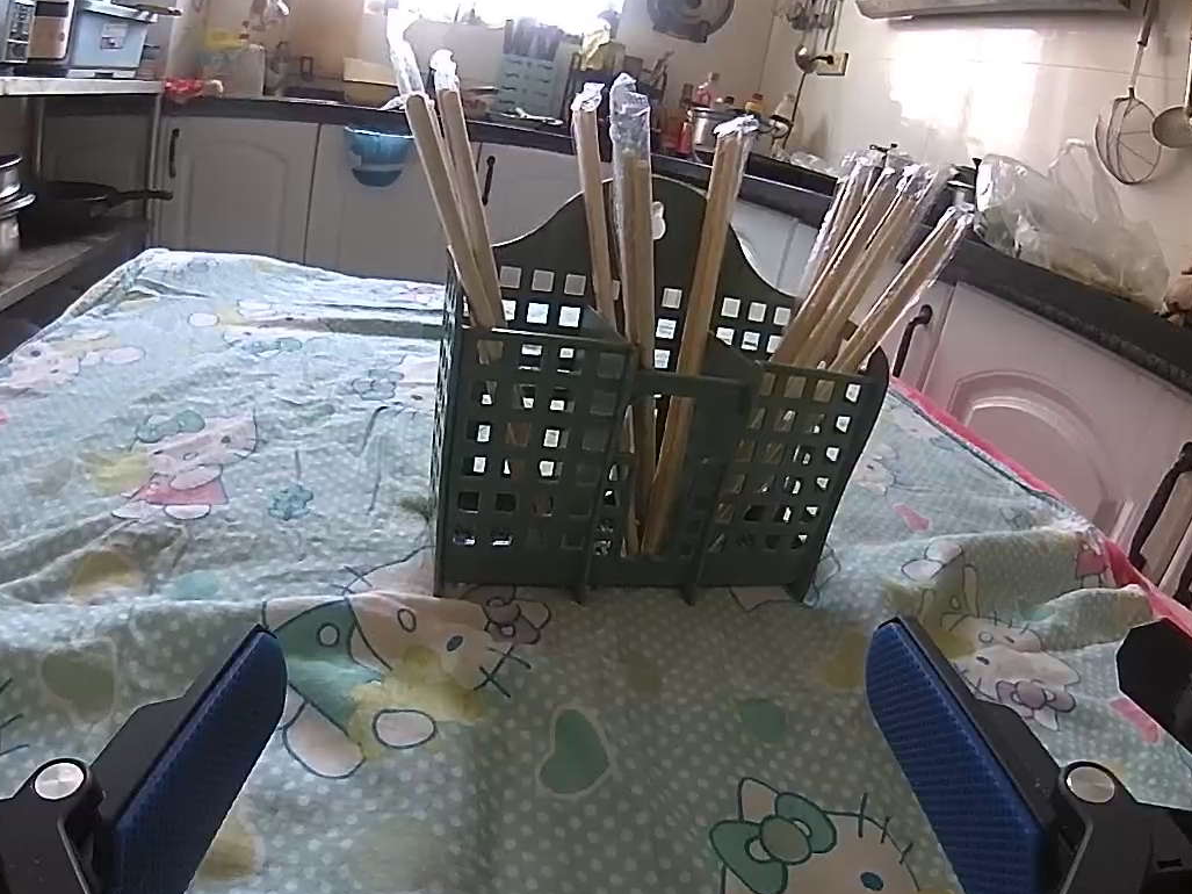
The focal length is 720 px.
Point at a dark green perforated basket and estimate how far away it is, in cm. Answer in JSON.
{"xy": [531, 468], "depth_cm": 26.1}
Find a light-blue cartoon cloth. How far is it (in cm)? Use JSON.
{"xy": [550, 881], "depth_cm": 16.4}
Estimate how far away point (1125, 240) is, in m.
0.599
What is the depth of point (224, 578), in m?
0.249
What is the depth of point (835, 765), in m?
0.214
